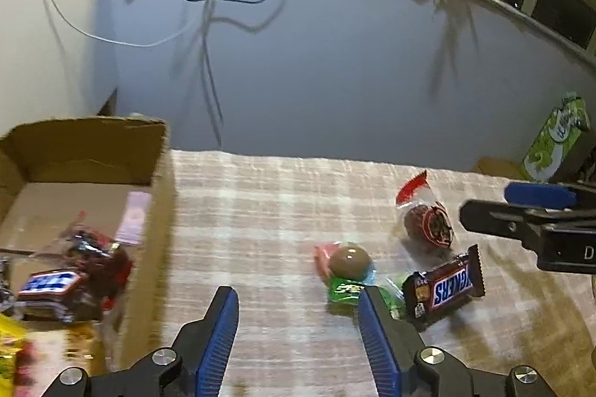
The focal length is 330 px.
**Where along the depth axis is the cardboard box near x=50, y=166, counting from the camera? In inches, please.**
9.1 in

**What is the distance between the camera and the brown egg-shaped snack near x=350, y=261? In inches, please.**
8.4 in

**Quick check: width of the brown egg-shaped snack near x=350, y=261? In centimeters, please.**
2.8 cm

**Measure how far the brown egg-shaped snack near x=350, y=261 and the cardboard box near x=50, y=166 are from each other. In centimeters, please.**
26.8 cm

